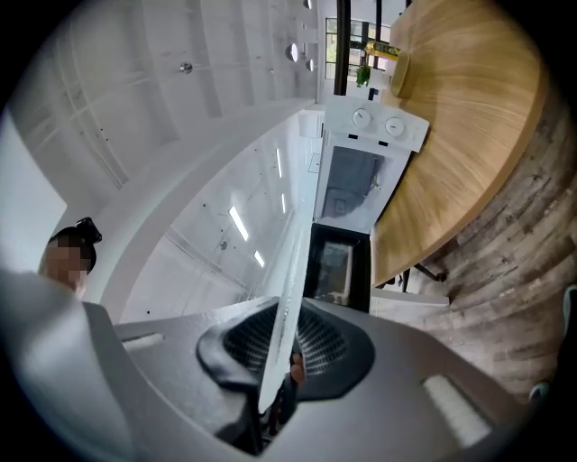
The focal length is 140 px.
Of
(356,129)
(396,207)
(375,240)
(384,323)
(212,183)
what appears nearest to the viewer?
(384,323)

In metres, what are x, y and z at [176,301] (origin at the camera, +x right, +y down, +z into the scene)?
(-2.151, 1.383, 1.967)

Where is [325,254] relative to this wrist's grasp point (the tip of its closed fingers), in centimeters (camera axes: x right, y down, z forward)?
(13.0, 3.3, 33.6)

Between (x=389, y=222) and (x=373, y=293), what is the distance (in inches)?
16.08

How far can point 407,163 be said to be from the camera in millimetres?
280

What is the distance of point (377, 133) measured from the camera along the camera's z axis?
225mm

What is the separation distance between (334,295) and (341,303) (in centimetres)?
3.0

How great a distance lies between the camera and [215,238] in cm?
304.0

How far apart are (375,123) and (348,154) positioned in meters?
0.108

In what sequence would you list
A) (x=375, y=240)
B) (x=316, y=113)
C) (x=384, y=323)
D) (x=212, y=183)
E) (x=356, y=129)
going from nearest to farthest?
(x=384, y=323) → (x=356, y=129) → (x=375, y=240) → (x=212, y=183) → (x=316, y=113)

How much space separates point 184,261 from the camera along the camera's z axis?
2181 millimetres

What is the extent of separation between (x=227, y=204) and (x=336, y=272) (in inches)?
132.38

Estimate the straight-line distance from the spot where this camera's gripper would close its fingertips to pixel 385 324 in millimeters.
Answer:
78

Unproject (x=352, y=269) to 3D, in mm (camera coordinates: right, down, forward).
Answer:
(206, 129, 406)

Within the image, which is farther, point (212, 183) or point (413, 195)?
point (212, 183)

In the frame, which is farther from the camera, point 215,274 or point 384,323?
point 215,274

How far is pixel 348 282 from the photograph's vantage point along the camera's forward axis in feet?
1.254

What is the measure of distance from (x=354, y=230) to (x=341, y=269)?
6.55 inches

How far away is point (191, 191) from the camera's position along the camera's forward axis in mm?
1043

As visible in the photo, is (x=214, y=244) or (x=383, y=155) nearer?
(x=383, y=155)

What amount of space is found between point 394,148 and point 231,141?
173.1cm

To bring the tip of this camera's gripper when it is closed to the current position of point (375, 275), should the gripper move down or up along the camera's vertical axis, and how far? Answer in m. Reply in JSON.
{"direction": "down", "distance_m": 0.093}

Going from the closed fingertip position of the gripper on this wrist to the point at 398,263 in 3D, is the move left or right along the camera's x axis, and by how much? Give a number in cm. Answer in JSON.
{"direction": "right", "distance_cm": 27.0}

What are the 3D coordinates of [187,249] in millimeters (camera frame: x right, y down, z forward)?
(-1940, 387, 2246)

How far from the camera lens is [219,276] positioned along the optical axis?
3.192 metres

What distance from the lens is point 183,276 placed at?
216.7 cm

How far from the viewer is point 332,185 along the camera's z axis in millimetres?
394
